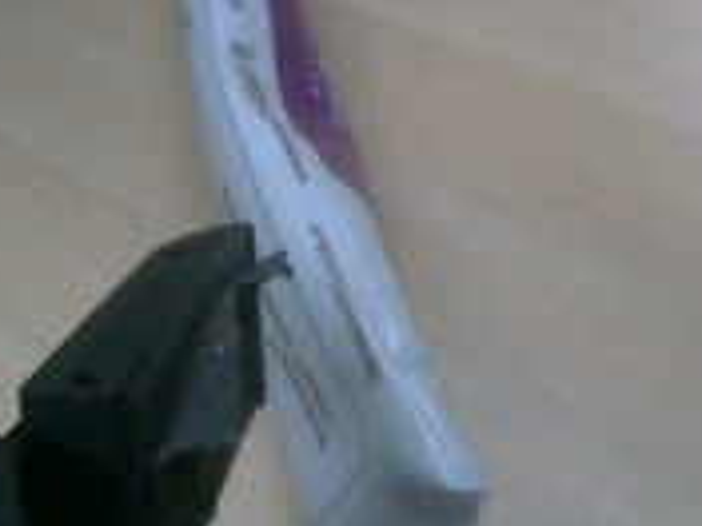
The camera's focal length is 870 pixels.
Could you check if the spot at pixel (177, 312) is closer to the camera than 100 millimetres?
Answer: Yep.
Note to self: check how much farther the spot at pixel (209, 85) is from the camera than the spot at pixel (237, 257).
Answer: Approx. 78 millimetres.
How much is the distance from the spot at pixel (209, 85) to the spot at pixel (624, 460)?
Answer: Approx. 105 millimetres.
